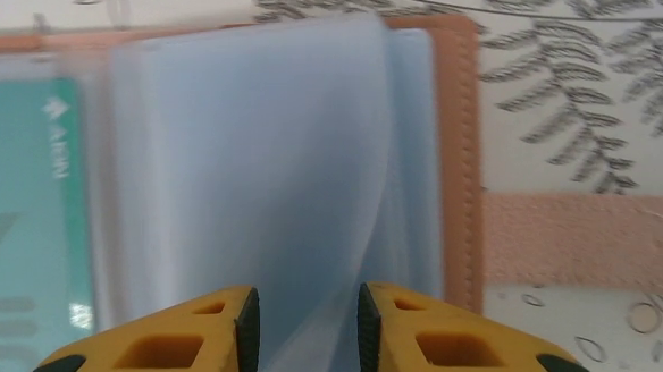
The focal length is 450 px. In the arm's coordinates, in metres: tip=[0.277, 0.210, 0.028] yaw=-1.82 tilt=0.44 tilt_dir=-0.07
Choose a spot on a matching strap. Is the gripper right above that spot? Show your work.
Matching strap: pixel (578, 238)
Where the gripper would land: (312, 292)
Gap right in the image: about 0.062 m
Gap up in the image: about 0.011 m
Image right, in the arm's axes = (cos(yaw), sin(yaw)) = (cos(-1.82), sin(-1.82)) = (-0.247, -0.969)
Image up, in the arm's axes = (-sin(yaw), cos(yaw)) = (0.969, -0.247)
Move = gap right * image right + gap up * image up = 0.062 * (-0.247, -0.969) + 0.011 * (0.969, -0.247) = (-0.005, -0.063) m
Goal = tip + move = (0.277, 0.210) + (-0.005, -0.063) = (0.272, 0.147) m
Distance to move = sqrt((-0.005)^2 + (-0.063)^2) = 0.063 m
Lined up (within 0.02 m)? 0.063 >= 0.02, so no
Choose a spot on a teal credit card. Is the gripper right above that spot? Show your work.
Teal credit card: pixel (10, 247)
Where the gripper would land: (312, 292)
Gap right in the image: about -0.072 m
Gap up in the image: about 0.010 m
Image right, in the arm's axes = (cos(yaw), sin(yaw)) = (cos(-1.82), sin(-1.82)) = (-0.247, -0.969)
Image up, in the arm's axes = (-sin(yaw), cos(yaw)) = (0.969, -0.247)
Move = gap right * image right + gap up * image up = -0.072 * (-0.247, -0.969) + 0.010 * (0.969, -0.247) = (0.027, 0.067) m
Goal = tip + move = (0.277, 0.210) + (0.027, 0.067) = (0.304, 0.277) m
Distance to move = sqrt(0.027^2 + 0.067^2) = 0.072 m
Lined up (within 0.02 m)? 0.072 >= 0.02, so no
